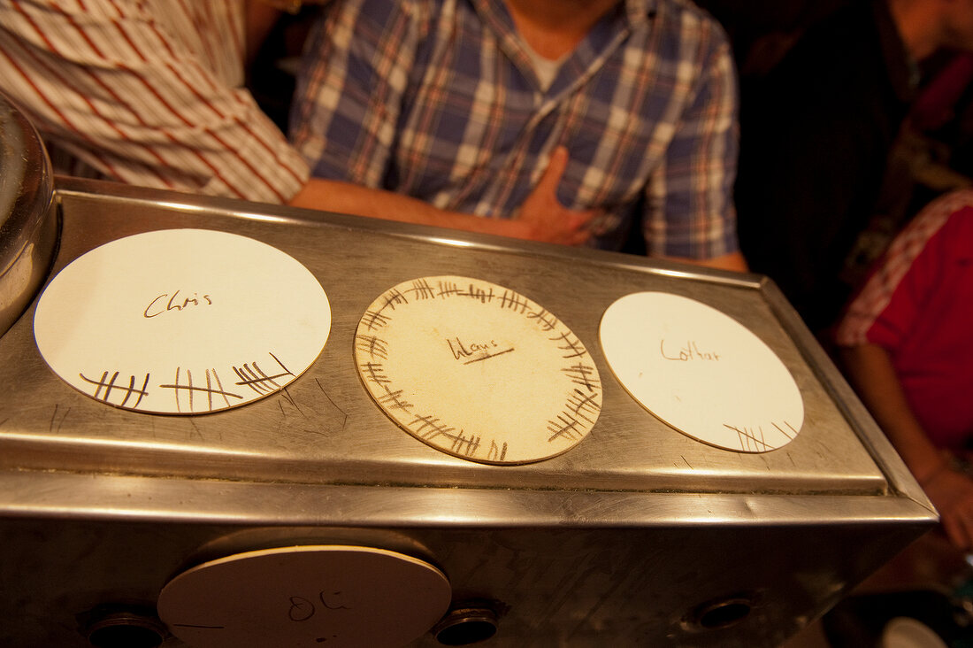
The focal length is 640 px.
Question: Estimate how far the surface at (378, 327) lies from the cream colored coaster at (183, 322) in the physical scene.
Answer: 0.069 m

Question: Estimate how far the surface at (348, 265) lies from the surface at (656, 435) in the physical scene.
Answer: 0.145 m

Question: am i right that the surface at (348, 265) is further from camera than the cream colored coaster at (183, 322)
Answer yes or no.
Answer: yes

Question: Along the viewing direction, how far away is the surface at (176, 207)?
Answer: 0.271 m

Question: Does the surface at (378, 327) fall at a range of less than 0.4 m from the camera? Answer yes or no.
Answer: yes

Question: Work out how far the surface at (656, 435) is from the camera's viewpoint.
Answer: 0.251 m

